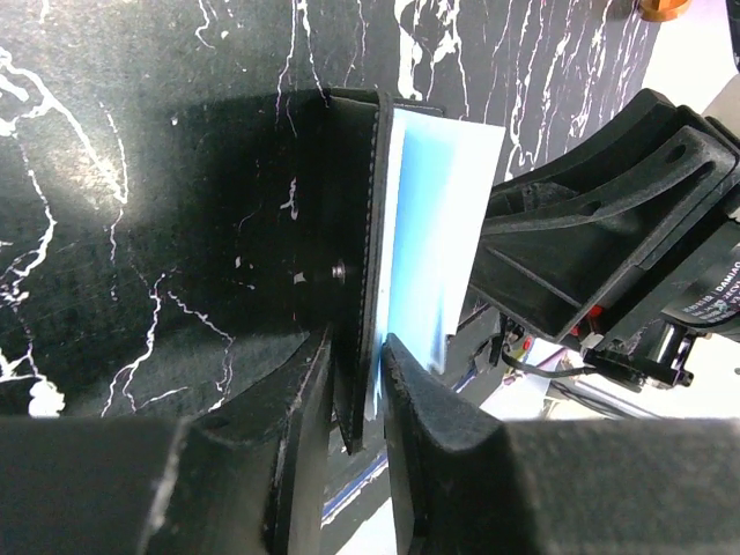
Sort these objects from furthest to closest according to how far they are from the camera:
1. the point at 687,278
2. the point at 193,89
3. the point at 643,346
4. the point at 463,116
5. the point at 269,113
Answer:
the point at 643,346
the point at 463,116
the point at 687,278
the point at 269,113
the point at 193,89

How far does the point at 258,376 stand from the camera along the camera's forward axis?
0.629 ft

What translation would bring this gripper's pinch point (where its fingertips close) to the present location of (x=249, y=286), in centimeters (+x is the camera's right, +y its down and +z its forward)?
(-4.1, -1.7, 2.1)

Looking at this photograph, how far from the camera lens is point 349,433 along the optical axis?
0.140 metres

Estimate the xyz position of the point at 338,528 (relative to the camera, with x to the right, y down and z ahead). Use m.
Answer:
(-0.016, 0.168, 0.304)

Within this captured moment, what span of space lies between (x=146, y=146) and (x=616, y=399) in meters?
0.818

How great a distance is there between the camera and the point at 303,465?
8.1 centimetres

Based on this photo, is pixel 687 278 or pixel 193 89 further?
pixel 687 278

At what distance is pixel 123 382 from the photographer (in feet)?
0.469

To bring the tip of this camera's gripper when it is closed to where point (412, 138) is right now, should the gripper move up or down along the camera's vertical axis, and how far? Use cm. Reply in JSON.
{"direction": "up", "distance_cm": 6.2}

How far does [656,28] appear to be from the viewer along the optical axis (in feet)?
1.738

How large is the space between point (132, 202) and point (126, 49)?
3.9 centimetres

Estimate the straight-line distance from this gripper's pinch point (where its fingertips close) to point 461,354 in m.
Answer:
0.257

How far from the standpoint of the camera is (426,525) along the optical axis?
0.212 ft

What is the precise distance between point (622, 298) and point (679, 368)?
10.66 inches

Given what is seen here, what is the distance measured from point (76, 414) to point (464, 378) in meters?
0.333

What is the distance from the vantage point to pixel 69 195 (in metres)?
0.113

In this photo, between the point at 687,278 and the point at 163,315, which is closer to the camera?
the point at 163,315

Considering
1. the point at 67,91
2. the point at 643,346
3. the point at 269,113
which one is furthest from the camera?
the point at 643,346

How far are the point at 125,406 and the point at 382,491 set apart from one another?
9.59 inches

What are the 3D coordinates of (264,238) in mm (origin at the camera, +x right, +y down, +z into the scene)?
(-36, -16, 168)

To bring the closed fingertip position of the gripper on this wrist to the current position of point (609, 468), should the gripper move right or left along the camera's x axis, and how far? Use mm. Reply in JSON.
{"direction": "right", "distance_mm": 19}

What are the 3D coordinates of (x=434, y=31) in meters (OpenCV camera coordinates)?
(0.033, -0.114, 0.206)

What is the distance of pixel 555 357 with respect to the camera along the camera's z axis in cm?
59.7

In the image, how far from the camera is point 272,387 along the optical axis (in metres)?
0.093

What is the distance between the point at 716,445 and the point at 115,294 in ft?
0.456

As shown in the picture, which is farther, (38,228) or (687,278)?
(687,278)
